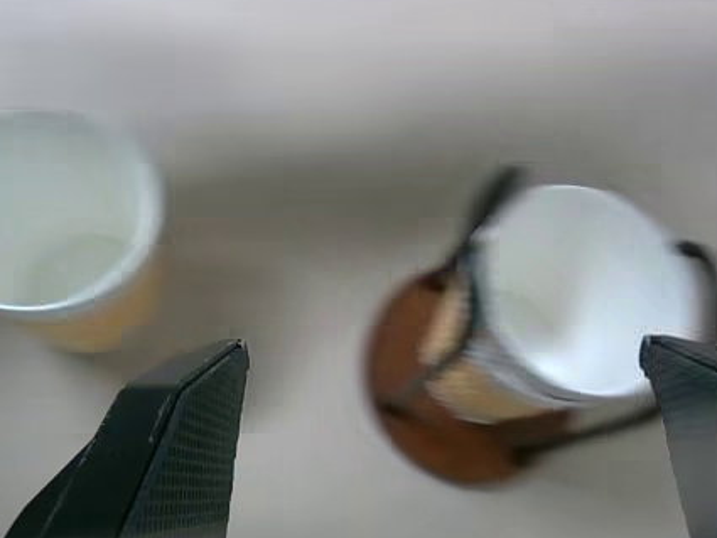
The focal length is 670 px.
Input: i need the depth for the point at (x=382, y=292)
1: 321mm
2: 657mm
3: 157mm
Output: 1
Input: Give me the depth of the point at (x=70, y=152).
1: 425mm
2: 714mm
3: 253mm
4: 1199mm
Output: 3
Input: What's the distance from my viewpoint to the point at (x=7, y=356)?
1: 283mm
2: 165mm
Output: 1
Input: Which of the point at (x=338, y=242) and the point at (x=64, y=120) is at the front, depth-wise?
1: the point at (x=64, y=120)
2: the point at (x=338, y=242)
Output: 1
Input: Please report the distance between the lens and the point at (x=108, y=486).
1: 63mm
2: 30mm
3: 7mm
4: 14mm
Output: 1
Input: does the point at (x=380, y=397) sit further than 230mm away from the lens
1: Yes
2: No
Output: 1
